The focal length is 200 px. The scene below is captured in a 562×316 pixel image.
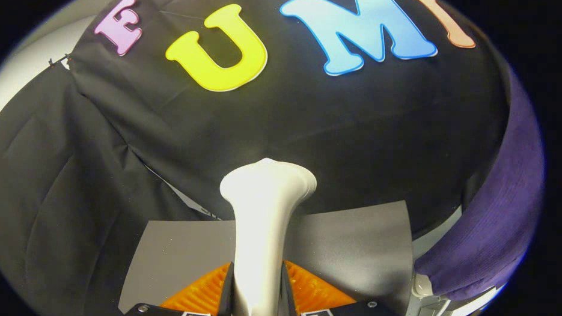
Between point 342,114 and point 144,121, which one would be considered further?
point 144,121

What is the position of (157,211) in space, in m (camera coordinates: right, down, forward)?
(-0.562, 0.267, 0.736)

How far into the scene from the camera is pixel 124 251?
0.578m

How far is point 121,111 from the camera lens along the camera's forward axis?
0.571m

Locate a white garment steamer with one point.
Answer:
(257,239)

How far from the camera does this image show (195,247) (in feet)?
0.828

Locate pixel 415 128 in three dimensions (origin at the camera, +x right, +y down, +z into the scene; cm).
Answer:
(39.7, -11.2, 47.4)

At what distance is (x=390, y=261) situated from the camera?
135mm

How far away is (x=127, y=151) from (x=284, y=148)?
671 millimetres

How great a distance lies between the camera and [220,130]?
631 millimetres

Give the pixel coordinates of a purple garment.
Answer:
(495, 209)

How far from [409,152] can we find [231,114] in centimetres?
57.0

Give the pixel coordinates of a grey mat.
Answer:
(345, 246)

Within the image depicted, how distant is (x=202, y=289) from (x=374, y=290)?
0.471ft

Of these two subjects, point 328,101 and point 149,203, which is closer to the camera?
point 328,101

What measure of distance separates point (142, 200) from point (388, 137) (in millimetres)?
989

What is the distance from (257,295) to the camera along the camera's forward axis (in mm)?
91

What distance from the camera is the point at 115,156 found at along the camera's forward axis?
2.033 ft

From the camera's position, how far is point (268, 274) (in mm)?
104
